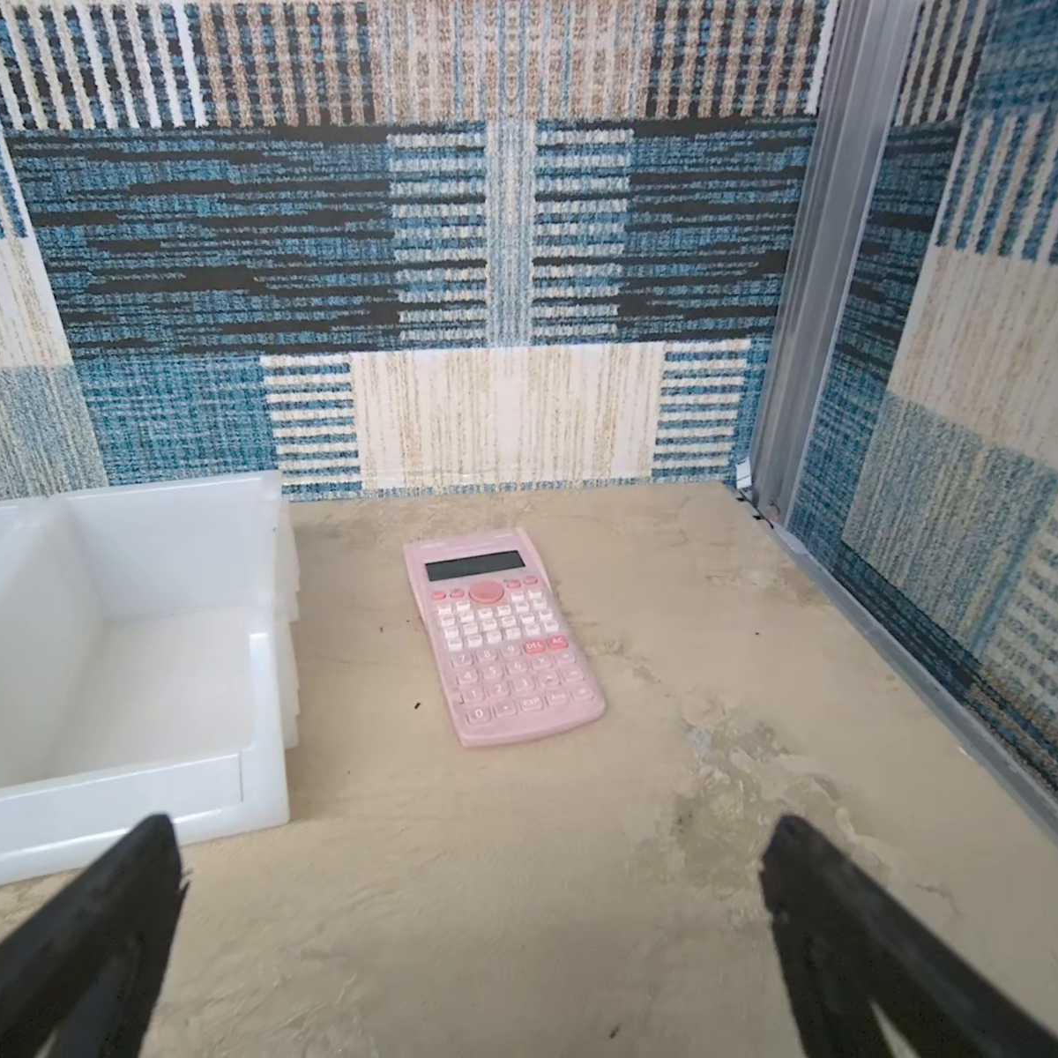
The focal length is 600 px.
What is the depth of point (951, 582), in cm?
35.8
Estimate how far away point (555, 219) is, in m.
0.437
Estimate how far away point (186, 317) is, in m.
0.451
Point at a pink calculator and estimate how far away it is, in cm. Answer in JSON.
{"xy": [502, 642], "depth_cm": 31.5}
